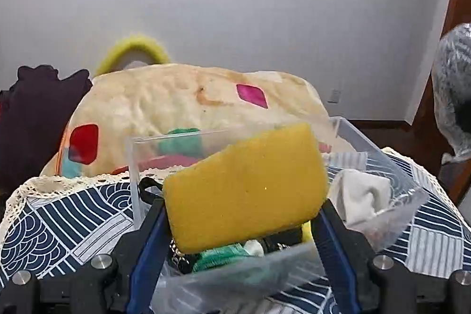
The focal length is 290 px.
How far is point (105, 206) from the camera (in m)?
0.29
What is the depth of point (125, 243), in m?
0.08
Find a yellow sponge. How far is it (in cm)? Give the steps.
Location: (262, 185)
Edges: (167, 212), (323, 167)
Size in the image = √((323 - 167)² + (212 - 167)²) = 162 px
Real size ≈ 5.8 cm
Depth = focal length · real size / size in the image = 290 · 5.8 / 162 = 10.4 cm
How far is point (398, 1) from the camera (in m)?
1.68
